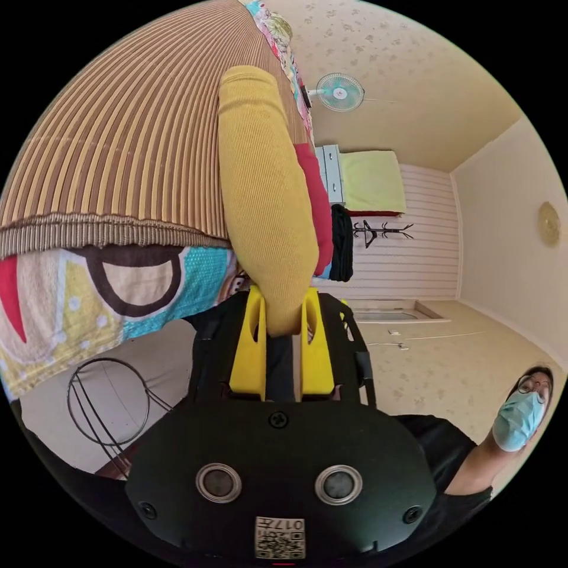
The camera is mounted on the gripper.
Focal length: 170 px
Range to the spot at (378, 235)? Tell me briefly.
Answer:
2.21 m from the camera.
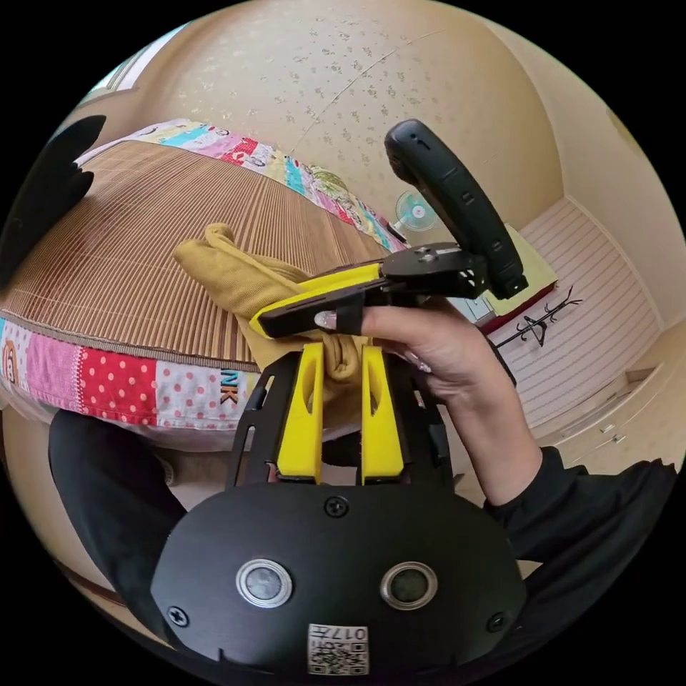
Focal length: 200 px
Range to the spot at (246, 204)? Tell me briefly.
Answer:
0.45 m from the camera.
